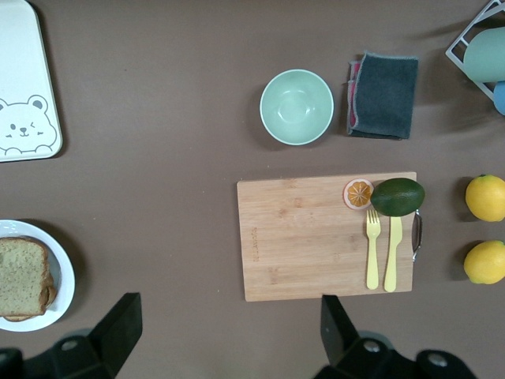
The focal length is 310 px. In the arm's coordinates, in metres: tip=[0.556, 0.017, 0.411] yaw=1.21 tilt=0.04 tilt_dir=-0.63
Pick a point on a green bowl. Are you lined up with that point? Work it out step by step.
Green bowl: at (297, 99)
Spot straight below the gripper: (248, 190)
Gap right in the picture ≈ 0.087 m
Gap up in the picture ≈ 0.160 m
Picture right, in the arm's axes = (cos(yaw), sin(yaw)) = (cos(1.21), sin(1.21)) = (0.353, 0.936)
Picture up, in the arm's axes = (-sin(yaw), cos(yaw)) = (-0.936, 0.353)
Move = gap right × picture right + gap up × picture up = 0.087 × (0.353, 0.936) + 0.160 × (-0.936, 0.353) = (-0.119, 0.138) m
Goal = tip + move = (0.556, 0.017) + (-0.119, 0.138) = (0.437, 0.155) m
Length of the move = √((-0.119)² + 0.138²) = 0.182 m
Lined up (within 0.02 m)? 0.182 ≥ 0.02, so no
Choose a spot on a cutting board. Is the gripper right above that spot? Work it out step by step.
Cutting board: at (304, 241)
Spot straight below the gripper: (248, 190)
Gap right in the picture ≈ 0.103 m
Gap up in the picture ≈ -0.099 m
Picture right, in the arm's axes = (cos(yaw), sin(yaw)) = (cos(1.21), sin(1.21)) = (0.353, 0.936)
Picture up, in the arm's axes = (-sin(yaw), cos(yaw)) = (-0.936, 0.353)
Move = gap right × picture right + gap up × picture up = 0.103 × (0.353, 0.936) + (-0.099) × (-0.936, 0.353) = (0.129, 0.061) m
Goal = tip + move = (0.556, 0.017) + (0.129, 0.061) = (0.685, 0.078) m
Length of the move = √(0.129² + 0.061²) = 0.143 m
Lined up (within 0.02 m)? 0.143 ≥ 0.02, so no
